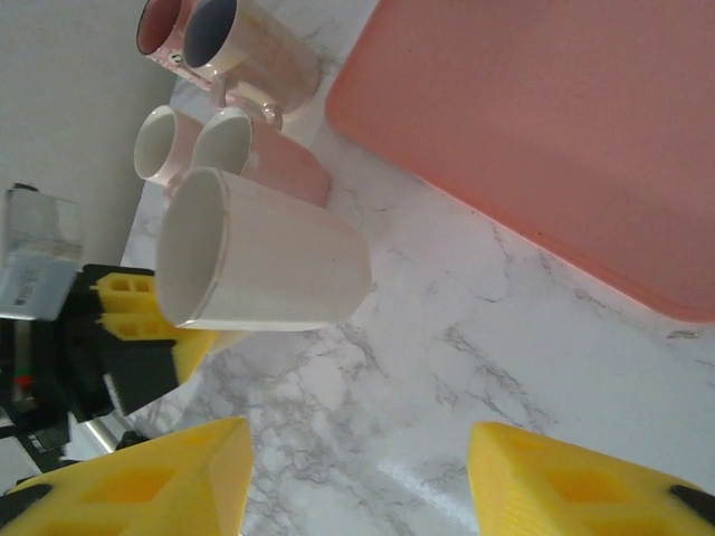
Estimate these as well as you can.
Input: Is the pink mugs at x=278, y=169 to the left or right of the gripper in the image?
Output: left
Input: depth check: moving the pink mugs at x=278, y=169 to the white mug at x=268, y=262, does it go closer to the camera or farther from it?
Output: closer
Input: Horizontally, is the gripper to the left or right of the white mug at x=268, y=262 in the frame?
Output: right
Input: Vertical direction only, in the image: which way is the white mug at x=268, y=262 from the pink mugs at x=278, y=169, up or down?
Output: down
